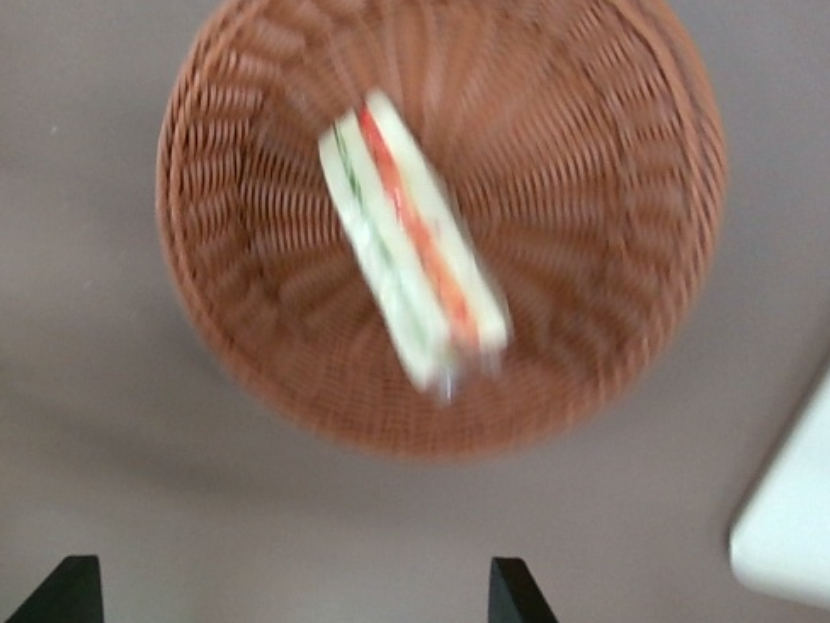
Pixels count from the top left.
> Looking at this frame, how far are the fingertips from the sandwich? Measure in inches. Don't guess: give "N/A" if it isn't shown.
7.3in
